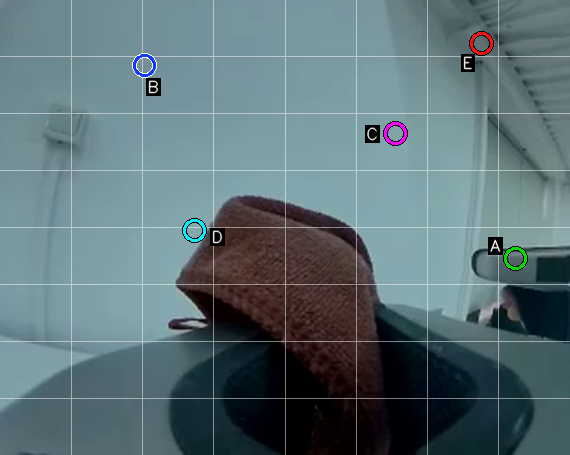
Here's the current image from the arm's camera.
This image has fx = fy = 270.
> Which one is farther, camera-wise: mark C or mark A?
mark C
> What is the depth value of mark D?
715 mm
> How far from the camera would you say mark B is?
578 mm
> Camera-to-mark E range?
1172 mm
